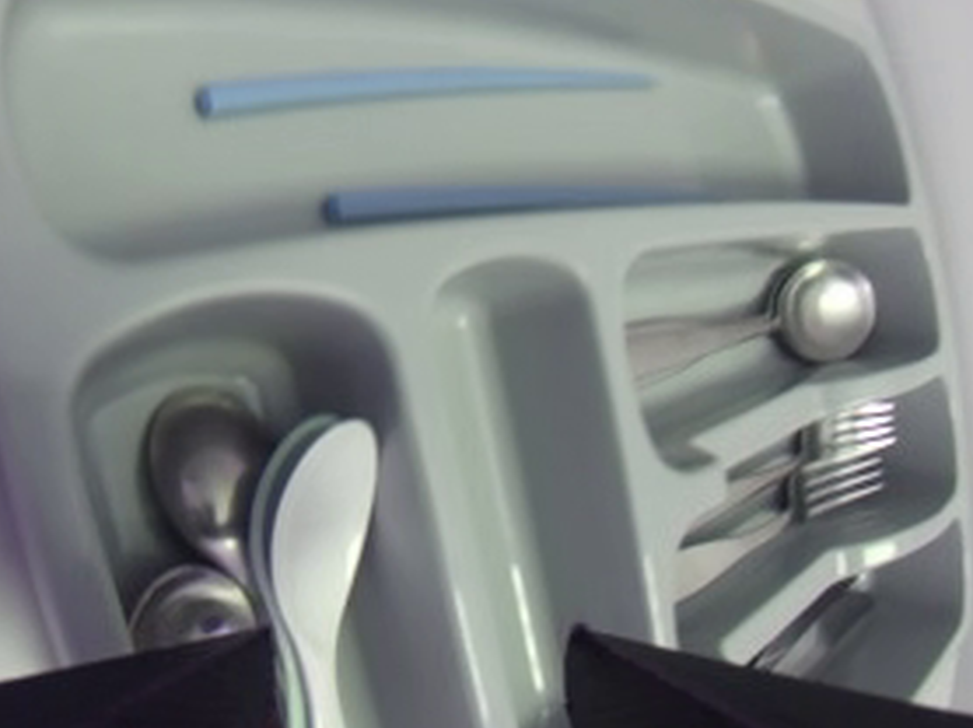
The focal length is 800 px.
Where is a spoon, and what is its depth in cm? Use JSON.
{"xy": [201, 439], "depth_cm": 14.9}
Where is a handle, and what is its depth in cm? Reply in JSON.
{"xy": [666, 341], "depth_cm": 25.7}
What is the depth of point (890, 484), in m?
0.322
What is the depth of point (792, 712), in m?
0.065
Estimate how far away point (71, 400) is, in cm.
11.5
